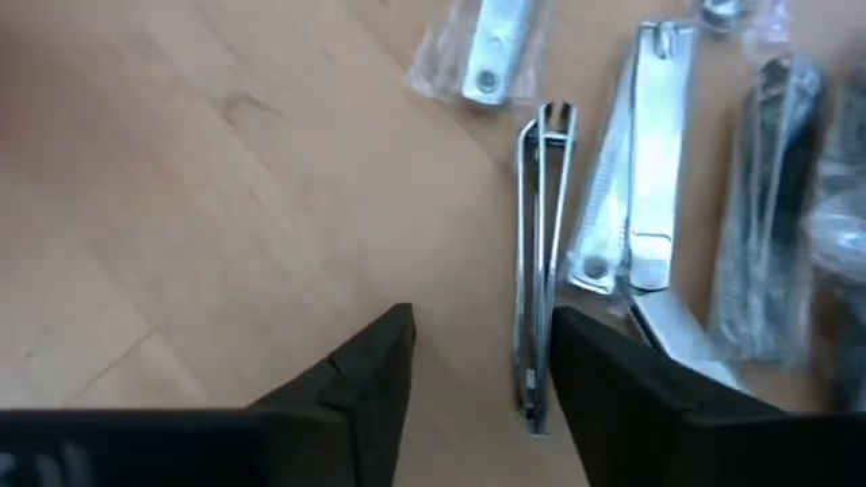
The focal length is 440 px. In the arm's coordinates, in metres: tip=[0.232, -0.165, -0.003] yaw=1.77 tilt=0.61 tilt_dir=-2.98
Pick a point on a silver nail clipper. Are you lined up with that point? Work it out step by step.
Silver nail clipper: pixel (548, 135)
Where the gripper would land, going straight down: (475, 321)
Error right in the picture ≈ 0.020 m
Error up in the picture ≈ 0.048 m
Picture right, in the arm's axes = (cos(yaw), sin(yaw)) = (cos(1.77), sin(1.77)) = (-0.198, 0.980)
Picture up, in the arm's axes = (-sin(yaw), cos(yaw)) = (-0.980, -0.198)
Move = error right · picture right + error up · picture up = 0.020 · (-0.198, 0.980) + 0.048 · (-0.980, -0.198) = (-0.051, 0.010) m
New position = tip + move = (0.232, -0.165) + (-0.051, 0.010) = (0.181, -0.155) m
Length of the move = √((-0.051)² + 0.010²) = 0.052 m
Lined up (within 0.02 m)? 0.052 ≥ 0.02, so no
